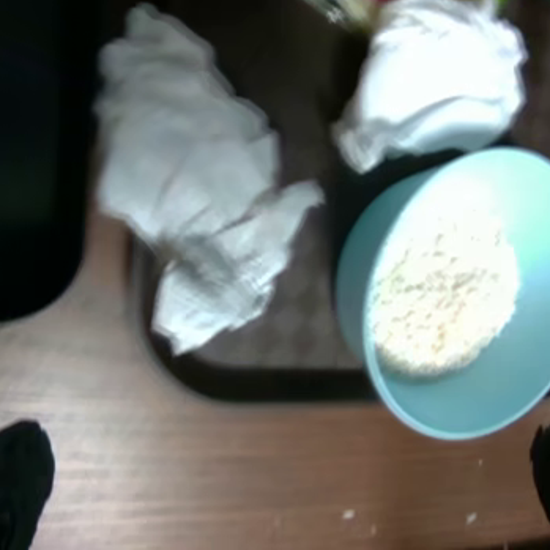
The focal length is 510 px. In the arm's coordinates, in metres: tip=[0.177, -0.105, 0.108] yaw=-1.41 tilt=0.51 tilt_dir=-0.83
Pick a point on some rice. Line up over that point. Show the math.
Rice: pixel (446, 275)
Where the gripper would land: (189, 335)
Gap right in the picture ≈ 0.126 m
Gap up in the picture ≈ 0.005 m
Picture right, in the arm's axes = (cos(yaw), sin(yaw)) = (cos(-1.41), sin(-1.41)) = (0.160, -0.987)
Picture up, in the arm's axes = (-sin(yaw), cos(yaw)) = (0.987, 0.160)
Move = gap right × picture right + gap up × picture up = 0.126 × (0.160, -0.987) + 0.005 × (0.987, 0.160) = (0.025, -0.124) m
New position = tip + move = (0.177, -0.105) + (0.025, -0.124) = (0.202, -0.229) m
Distance to move = √(0.025² + (-0.124)²) = 0.126 m
Lined up before the move (within 0.02 m)? 0.126 ≥ 0.02, so no
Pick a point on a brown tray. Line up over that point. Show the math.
Brown tray: pixel (289, 55)
Where the gripper would land: (189, 335)
Gap right in the picture ≈ 0.053 m
Gap up in the picture ≈ 0.096 m
Picture right, in the arm's axes = (cos(yaw), sin(yaw)) = (cos(-1.41), sin(-1.41)) = (0.160, -0.987)
Picture up, in the arm's axes = (-sin(yaw), cos(yaw)) = (0.987, 0.160)
Move = gap right × picture right + gap up × picture up = 0.053 × (0.160, -0.987) + 0.096 × (0.987, 0.160) = (0.103, -0.037) m
New position = tip + move = (0.177, -0.105) + (0.103, -0.037) = (0.280, -0.142) m
Distance to move = √(0.103² + (-0.037)²) = 0.109 m
Lined up before the move (within 0.02 m)? 0.109 ≥ 0.02, so no
